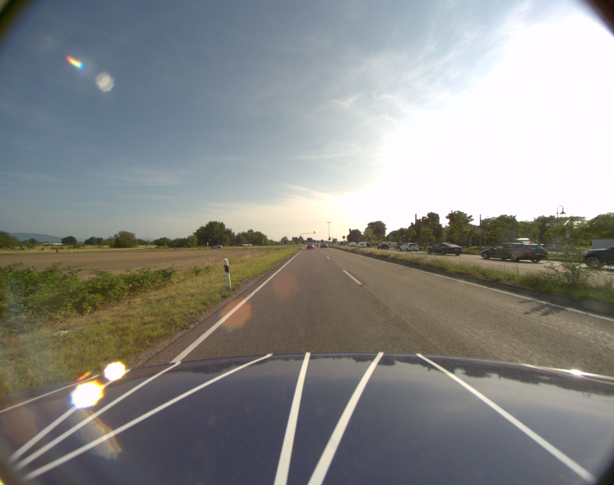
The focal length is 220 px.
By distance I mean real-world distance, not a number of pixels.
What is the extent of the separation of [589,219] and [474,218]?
142 feet

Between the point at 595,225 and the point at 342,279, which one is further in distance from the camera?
the point at 595,225

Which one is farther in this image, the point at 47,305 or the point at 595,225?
the point at 595,225

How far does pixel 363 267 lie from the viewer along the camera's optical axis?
43.6 feet

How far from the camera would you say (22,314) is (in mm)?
5347

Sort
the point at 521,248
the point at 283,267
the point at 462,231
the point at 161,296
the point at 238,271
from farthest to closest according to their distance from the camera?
1. the point at 462,231
2. the point at 521,248
3. the point at 283,267
4. the point at 238,271
5. the point at 161,296

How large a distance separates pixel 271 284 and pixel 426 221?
49.1 metres

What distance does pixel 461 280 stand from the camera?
8127mm

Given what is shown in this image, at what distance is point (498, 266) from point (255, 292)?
47.5 ft

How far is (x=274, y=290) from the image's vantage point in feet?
25.2

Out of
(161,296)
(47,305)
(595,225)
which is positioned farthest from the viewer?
(595,225)

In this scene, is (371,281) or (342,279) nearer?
(371,281)

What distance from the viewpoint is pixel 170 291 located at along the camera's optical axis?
8.42m

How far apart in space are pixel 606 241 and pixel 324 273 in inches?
2248

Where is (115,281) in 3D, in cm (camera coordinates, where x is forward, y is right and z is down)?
(775, -692, 132)

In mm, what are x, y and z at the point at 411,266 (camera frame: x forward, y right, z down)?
(12277, 5877, 1207)

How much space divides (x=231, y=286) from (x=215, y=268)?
7423 millimetres

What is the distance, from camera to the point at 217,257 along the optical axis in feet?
110

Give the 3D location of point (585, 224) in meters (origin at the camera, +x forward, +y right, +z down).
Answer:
(47.86, 61.60, -4.46)

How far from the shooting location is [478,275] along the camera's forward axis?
26.5 feet

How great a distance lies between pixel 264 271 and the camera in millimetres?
12394

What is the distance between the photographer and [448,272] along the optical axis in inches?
365

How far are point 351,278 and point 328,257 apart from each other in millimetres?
12847
